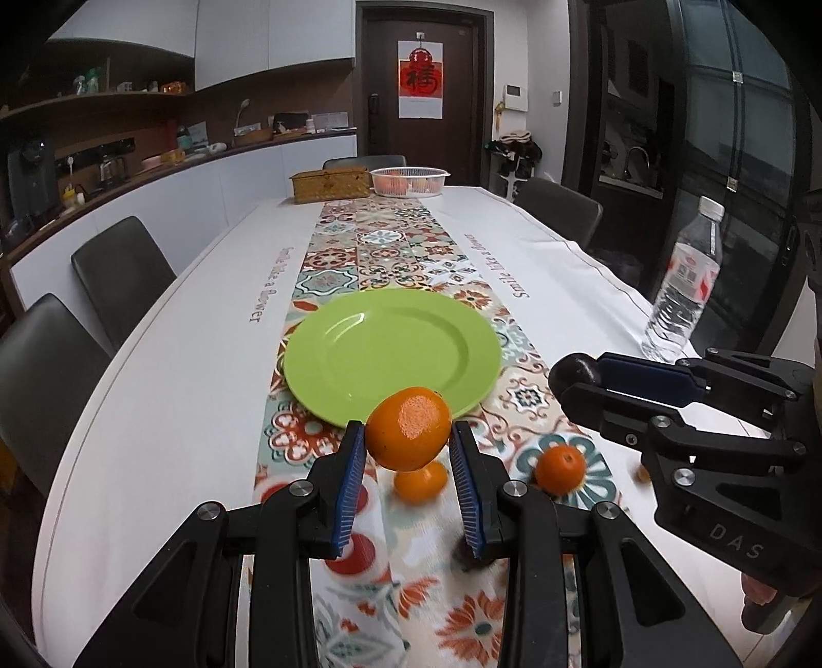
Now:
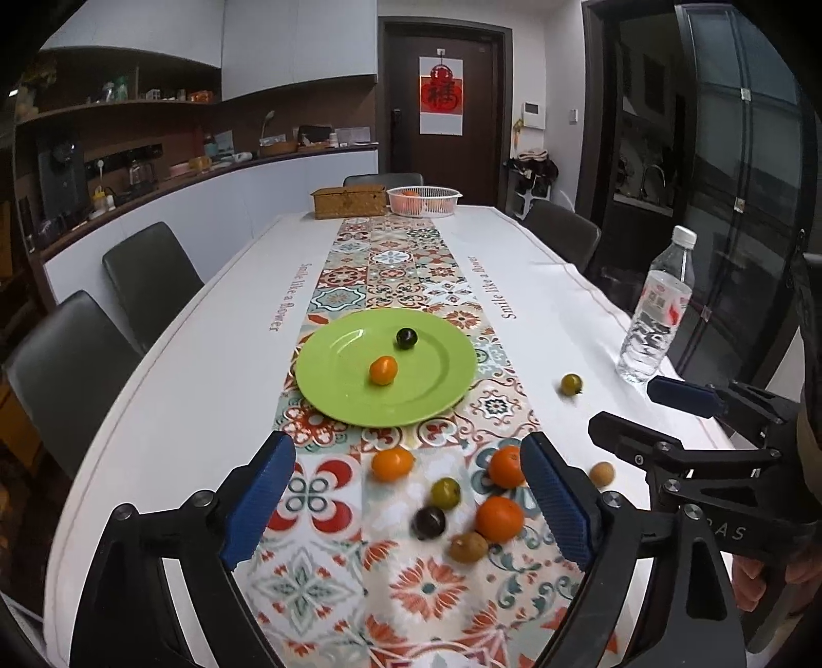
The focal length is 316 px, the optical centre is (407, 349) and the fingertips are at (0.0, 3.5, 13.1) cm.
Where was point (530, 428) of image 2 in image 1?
[569, 421]
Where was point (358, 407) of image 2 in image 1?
[365, 408]
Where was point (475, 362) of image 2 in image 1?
[499, 345]
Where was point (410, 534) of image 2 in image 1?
[452, 566]
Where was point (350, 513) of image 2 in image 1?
[372, 546]
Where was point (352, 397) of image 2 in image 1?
[357, 396]
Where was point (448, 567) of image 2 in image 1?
[503, 599]
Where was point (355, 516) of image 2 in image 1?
[379, 551]
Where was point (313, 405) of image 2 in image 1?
[309, 409]
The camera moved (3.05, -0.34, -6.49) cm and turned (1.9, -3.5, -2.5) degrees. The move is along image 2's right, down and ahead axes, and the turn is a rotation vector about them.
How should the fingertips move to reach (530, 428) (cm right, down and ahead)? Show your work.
In image 1: (569, 421)
Lens distortion: too large to triangulate
Depth by eye: about 31.2 cm
Right of the camera: about 13.2 cm
Down from the camera: about 8.5 cm
From the fingertips = (right, down, depth) - fingertips = (13.2, 8.5, 31.2) - (0.0, 3.5, 13.1) = (13.2, 5.0, 18.1) cm
Between the fingers? no
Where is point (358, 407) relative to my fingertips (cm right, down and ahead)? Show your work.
In image 1: (365, 408)
Lens distortion: small
Without the rotation = (365, 408) rotated by (-1.9, 3.5, 2.5) degrees = (382, 417)
Disparity in x = 382 - 358 = 24 px
Pixels from centre = 382 - 407 = -25 px
Depth = (focal length * move right - pixels from centre * move ahead) / disparity = (316 * 3.05 - (-25) * (-6.49)) / 24 = (963.8 - 162.25) / 24 = 801.55 / 24 = 33.4 cm
Right of the camera: about -5.3 cm
Down from the camera: about 6.3 cm
From the fingertips = (right, down, depth) - fingertips = (-5.3, 6.3, 33.4) - (0.0, 3.5, 13.1) = (-5.3, 2.8, 20.3) cm
Between the fingers? no
